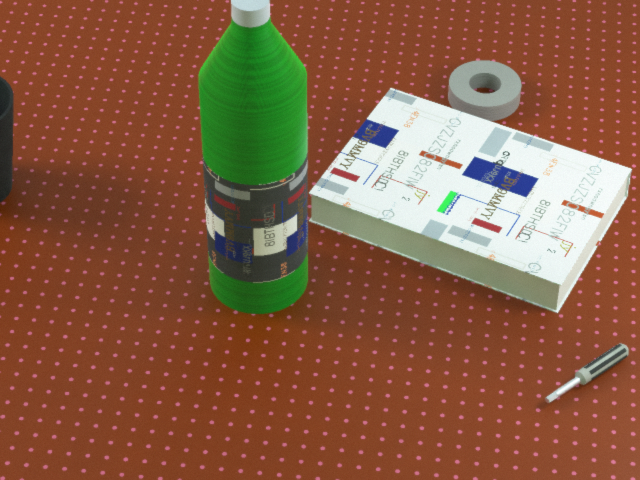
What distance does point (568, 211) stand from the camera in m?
1.65

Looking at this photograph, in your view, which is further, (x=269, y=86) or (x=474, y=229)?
(x=474, y=229)

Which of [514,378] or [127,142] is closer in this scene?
[514,378]

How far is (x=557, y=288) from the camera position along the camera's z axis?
1.59 m

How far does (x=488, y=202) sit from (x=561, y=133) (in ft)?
0.53

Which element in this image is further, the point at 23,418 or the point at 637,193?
the point at 637,193

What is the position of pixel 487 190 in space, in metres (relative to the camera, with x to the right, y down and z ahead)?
(0.153, -0.045, 1.666)

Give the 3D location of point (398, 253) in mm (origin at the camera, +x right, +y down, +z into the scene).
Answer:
(71, 12, 1657)

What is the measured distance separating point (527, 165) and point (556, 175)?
0.03 m

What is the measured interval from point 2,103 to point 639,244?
1.965ft

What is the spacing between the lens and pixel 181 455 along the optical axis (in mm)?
1491

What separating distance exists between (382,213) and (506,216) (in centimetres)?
11.2

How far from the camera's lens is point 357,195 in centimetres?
166.0

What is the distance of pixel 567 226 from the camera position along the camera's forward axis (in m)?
1.63

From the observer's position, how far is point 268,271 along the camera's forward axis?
1568 mm

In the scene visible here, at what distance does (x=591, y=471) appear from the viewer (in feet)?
4.86

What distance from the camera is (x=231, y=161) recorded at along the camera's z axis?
148.2 cm
